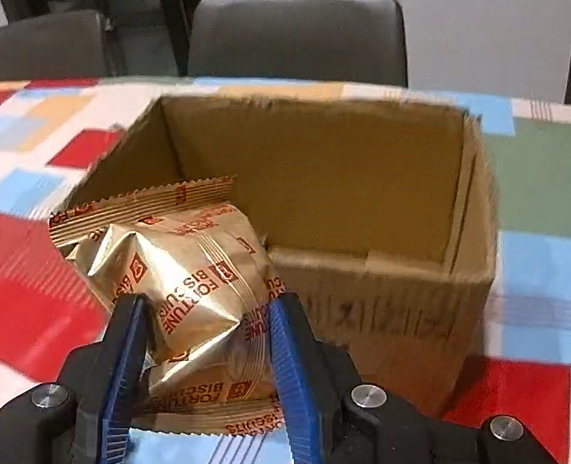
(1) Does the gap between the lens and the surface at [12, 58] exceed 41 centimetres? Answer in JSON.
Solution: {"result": true}
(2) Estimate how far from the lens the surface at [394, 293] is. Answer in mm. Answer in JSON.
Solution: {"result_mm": 204}
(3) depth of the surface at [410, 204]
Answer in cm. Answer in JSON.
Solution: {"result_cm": 35.2}
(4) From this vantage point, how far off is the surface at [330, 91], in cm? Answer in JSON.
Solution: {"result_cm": 63.8}
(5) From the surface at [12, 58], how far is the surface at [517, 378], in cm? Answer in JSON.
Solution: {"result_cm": 108.1}
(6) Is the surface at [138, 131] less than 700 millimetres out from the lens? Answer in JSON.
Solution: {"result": true}
